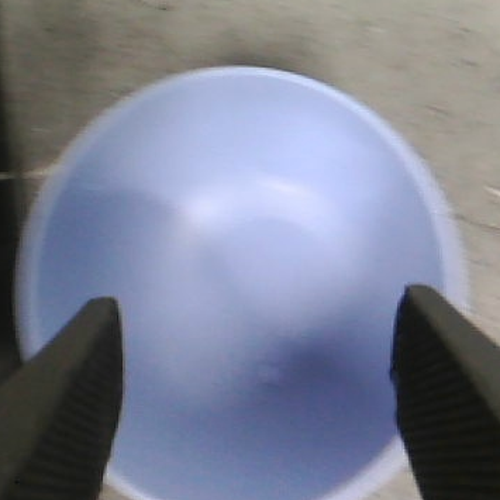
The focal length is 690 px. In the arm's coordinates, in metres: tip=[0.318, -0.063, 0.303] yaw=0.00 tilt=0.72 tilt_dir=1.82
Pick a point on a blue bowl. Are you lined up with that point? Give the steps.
Blue bowl: at (258, 221)
Where the gripper would land if it went straight down: (357, 368)
Offset right in the picture ≈ -0.040 m
Offset up in the picture ≈ 0.064 m
Picture right, in the arm's axes = (cos(yaw), sin(yaw)) = (cos(0.00), sin(0.00)) = (1.000, 0.000)
Picture up, in the arm's axes = (-sin(yaw), cos(yaw)) = (0.000, 1.000)
Move = offset right × picture right + offset up × picture up = -0.040 × (1.000, 0.000) + 0.064 × (0.000, 1.000) = (-0.040, 0.064) m
Goal = tip + move = (0.318, -0.063) + (-0.040, 0.064) = (0.278, 0.001) m
Length of the move = √((-0.040)² + 0.064²) = 0.075 m
Lined up (within 0.02 m)? 0.075 ≥ 0.02, so no
